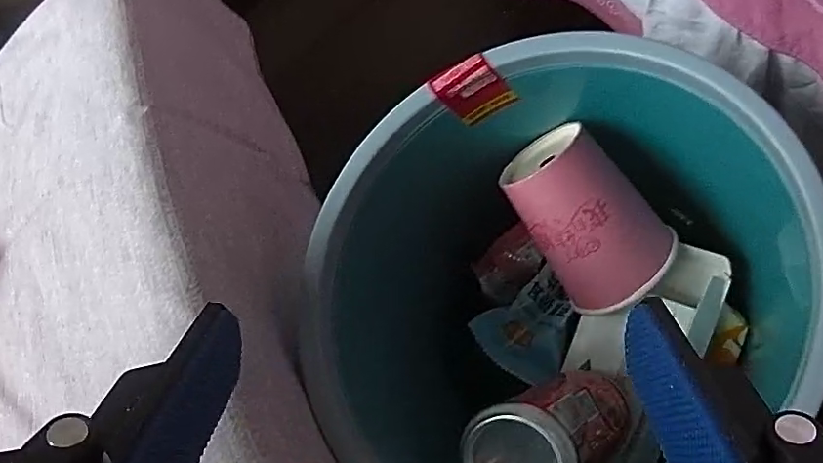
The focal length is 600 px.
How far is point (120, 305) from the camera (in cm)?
24.2
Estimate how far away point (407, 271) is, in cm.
32.7
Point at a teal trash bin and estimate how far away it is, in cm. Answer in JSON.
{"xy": [397, 377], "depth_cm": 29.9}
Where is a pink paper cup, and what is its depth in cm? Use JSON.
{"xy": [609, 249], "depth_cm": 29.7}
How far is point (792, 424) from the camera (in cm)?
7.1
